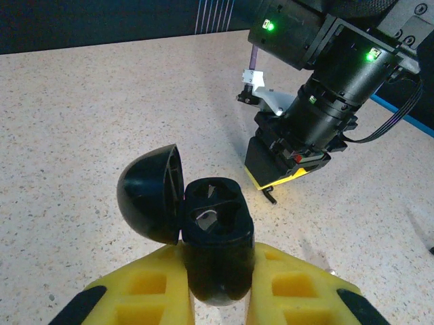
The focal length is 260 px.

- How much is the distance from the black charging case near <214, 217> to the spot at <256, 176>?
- Roughly 24 centimeters.
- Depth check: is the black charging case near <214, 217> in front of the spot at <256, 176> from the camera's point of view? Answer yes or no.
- yes
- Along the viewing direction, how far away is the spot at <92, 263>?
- It's about 24 centimeters away.
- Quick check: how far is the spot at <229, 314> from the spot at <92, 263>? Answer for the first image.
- That's roughly 13 centimeters.
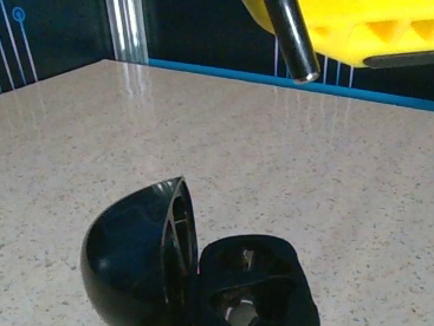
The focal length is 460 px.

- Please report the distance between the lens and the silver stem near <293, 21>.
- Around 9 centimeters.
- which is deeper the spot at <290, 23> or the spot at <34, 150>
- That would be the spot at <34, 150>.
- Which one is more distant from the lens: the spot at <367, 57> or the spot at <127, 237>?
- The farther one is the spot at <367, 57>.
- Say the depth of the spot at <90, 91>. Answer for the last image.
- Depth: 61 centimeters.
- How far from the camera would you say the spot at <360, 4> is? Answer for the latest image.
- Roughly 10 centimeters.
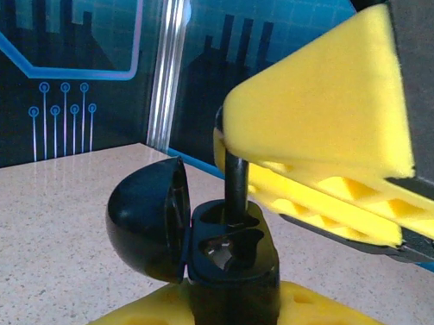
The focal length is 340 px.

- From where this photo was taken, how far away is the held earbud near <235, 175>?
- Maybe 8 centimeters.
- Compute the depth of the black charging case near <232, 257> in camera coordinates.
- Around 8 centimeters.
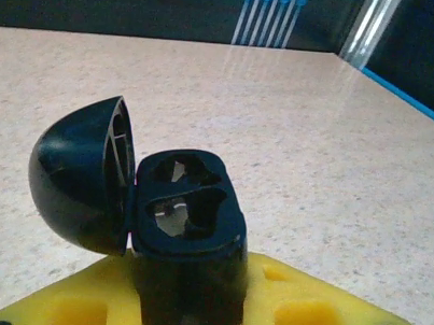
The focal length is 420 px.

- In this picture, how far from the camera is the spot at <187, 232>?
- About 8 centimeters.
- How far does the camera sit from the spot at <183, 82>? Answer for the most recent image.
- It's 50 centimeters away.
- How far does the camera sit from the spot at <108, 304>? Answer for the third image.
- Around 32 centimeters.
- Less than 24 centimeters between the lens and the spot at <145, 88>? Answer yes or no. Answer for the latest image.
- no
